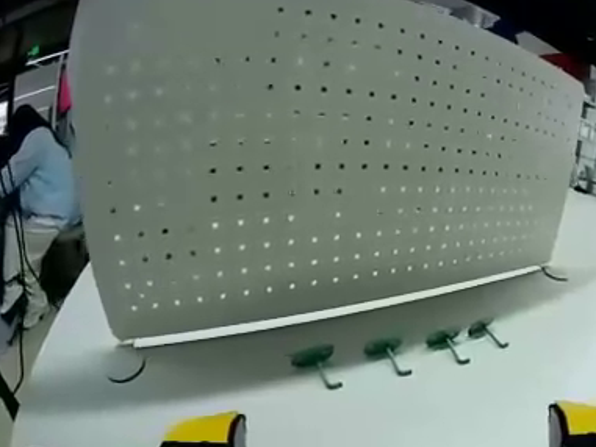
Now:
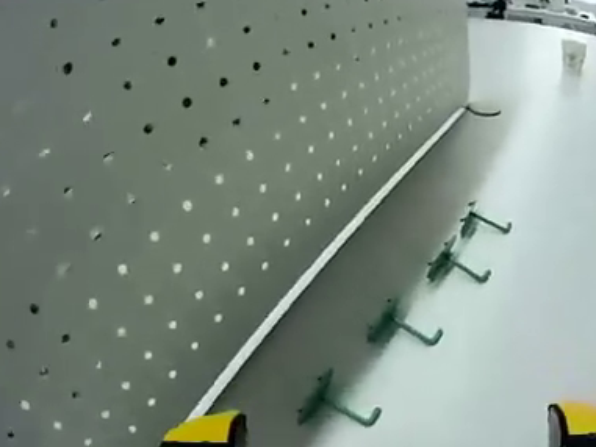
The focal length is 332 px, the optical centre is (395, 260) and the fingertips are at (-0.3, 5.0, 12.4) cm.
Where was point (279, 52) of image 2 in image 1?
[382, 164]
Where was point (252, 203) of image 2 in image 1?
[326, 242]
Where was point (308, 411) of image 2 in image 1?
[300, 363]
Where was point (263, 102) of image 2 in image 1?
[360, 189]
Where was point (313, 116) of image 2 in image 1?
[389, 214]
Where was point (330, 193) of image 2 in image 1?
[380, 268]
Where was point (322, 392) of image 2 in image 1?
[318, 358]
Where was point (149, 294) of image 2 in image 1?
[243, 244]
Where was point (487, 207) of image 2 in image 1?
[500, 328]
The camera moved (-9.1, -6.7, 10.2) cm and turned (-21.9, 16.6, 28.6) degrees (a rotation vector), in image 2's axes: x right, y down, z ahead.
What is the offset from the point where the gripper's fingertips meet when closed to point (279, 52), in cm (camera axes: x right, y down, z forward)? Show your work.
Same point in image 1: (382, 164)
Lens distortion: too large to triangulate
Depth by eye ≈ 17.2 cm
Right of the camera ≈ -7.4 cm
Down from the camera ≈ -13.3 cm
Offset = (right, down, depth) − fingertips = (-7.4, -13.3, 17.2) − (-0.3, 5.0, 12.4) = (-7.1, -18.3, 4.8) cm
Would the fingertips close on that exact spot? no
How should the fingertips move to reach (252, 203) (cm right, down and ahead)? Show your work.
Same point in image 1: (326, 242)
Lens distortion: too large to triangulate
Depth by eye ≈ 20.2 cm
Right of the camera ≈ -9.4 cm
Down from the camera ≈ -3.7 cm
Offset = (right, down, depth) − fingertips = (-9.4, -3.7, 20.2) − (-0.3, 5.0, 12.4) = (-9.1, -8.7, 7.8) cm
Would the fingertips close on that exact spot? no
